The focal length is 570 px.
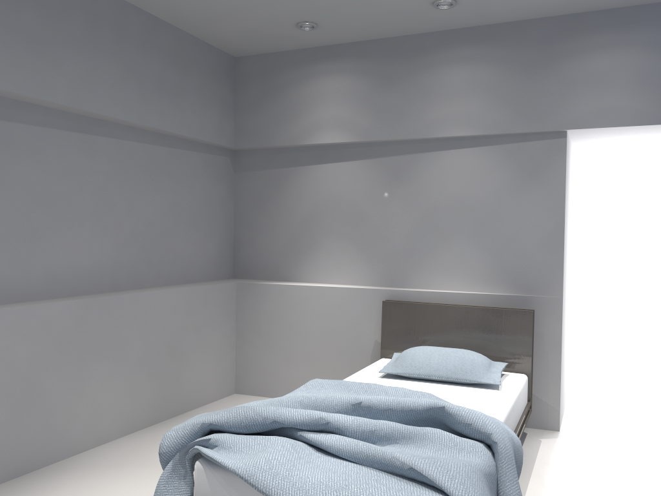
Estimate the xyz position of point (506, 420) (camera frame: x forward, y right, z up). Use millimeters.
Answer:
(2828, 869, -850)

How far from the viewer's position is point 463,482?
75.0 inches

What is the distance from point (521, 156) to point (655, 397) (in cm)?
241

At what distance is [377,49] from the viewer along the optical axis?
4.25m

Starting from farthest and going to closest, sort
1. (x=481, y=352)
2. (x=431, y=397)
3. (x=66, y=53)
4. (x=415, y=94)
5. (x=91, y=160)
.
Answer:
(x=415, y=94) > (x=481, y=352) > (x=91, y=160) > (x=66, y=53) > (x=431, y=397)

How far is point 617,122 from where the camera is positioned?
143 inches

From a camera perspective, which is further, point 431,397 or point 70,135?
point 70,135

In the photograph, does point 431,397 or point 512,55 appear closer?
point 431,397

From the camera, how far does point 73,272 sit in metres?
3.45

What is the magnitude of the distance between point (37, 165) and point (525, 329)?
3.10 meters

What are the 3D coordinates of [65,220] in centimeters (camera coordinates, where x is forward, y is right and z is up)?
(339, -157, 16)

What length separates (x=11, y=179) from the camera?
121 inches

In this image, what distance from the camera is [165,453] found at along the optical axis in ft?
7.58

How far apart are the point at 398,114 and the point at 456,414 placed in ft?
8.16

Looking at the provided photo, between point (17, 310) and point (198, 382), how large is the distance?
5.11ft

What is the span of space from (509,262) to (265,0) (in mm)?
2351

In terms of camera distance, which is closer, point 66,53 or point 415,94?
point 66,53

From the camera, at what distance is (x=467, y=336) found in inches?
151

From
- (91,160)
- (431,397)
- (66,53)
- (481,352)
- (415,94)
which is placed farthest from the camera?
(415,94)

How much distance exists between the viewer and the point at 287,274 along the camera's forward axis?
15.4 feet

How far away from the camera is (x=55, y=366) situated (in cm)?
319

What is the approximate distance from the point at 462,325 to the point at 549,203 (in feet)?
3.29

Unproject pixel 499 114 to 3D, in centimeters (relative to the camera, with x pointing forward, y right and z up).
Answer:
(391, 115, 91)
